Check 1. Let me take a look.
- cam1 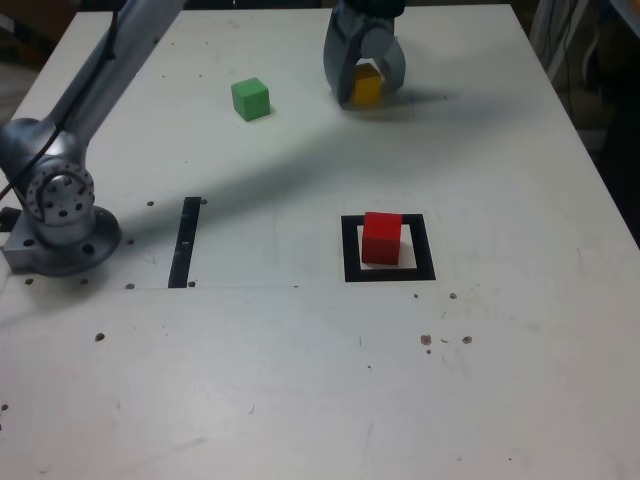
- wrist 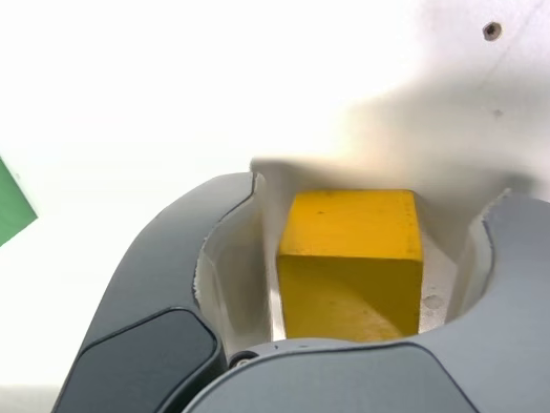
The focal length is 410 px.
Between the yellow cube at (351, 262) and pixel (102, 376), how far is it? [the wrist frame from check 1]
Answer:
6.8 cm
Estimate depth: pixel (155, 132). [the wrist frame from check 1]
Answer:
14.9 cm
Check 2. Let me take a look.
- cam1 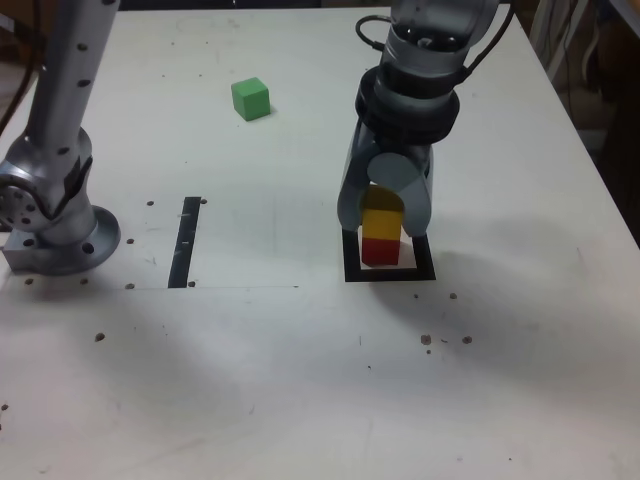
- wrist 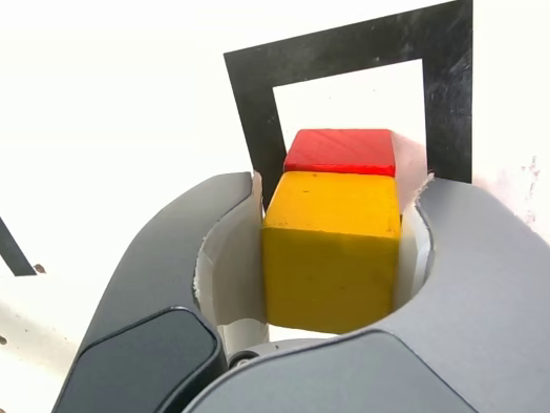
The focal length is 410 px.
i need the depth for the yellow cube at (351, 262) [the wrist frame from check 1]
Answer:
11.0 cm
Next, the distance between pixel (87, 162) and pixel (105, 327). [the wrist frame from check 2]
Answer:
16.8 cm
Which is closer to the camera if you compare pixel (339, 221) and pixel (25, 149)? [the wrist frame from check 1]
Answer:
pixel (339, 221)
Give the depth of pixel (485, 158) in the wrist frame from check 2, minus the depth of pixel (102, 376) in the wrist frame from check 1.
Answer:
11.5 cm
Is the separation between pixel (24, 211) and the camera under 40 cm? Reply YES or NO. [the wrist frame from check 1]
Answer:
YES
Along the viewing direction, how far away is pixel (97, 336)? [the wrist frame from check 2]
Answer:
7.0 cm
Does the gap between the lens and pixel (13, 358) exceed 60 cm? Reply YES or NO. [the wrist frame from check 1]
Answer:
NO
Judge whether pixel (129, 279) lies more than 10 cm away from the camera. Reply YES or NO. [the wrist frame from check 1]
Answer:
NO
